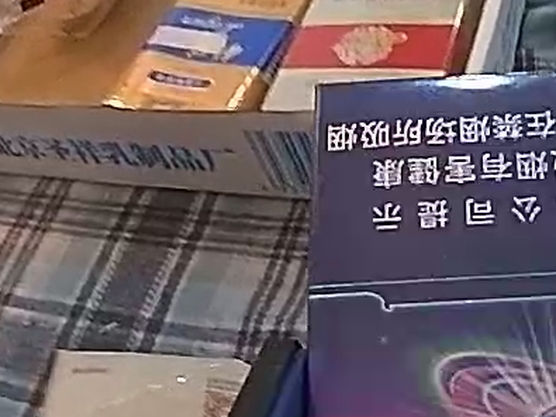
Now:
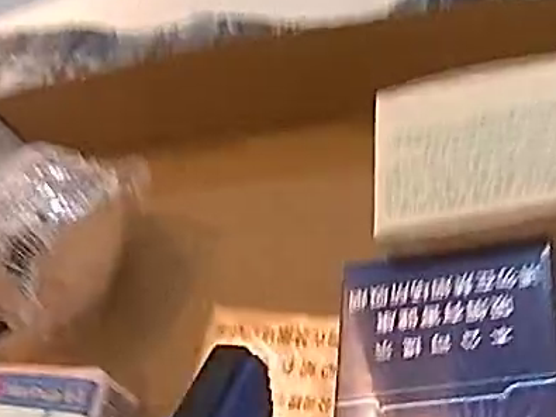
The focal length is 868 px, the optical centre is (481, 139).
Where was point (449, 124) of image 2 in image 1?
out of view
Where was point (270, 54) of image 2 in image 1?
out of view
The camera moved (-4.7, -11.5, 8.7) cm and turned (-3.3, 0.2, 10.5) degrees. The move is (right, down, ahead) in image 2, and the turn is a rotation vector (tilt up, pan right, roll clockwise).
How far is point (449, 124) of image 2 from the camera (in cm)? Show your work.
Same point in image 1: out of view, so can't triangulate
Depth by eye ~ 20.7 cm
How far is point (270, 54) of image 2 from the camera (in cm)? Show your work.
Same point in image 1: out of view, so can't triangulate
Depth by eye ~ 26.7 cm
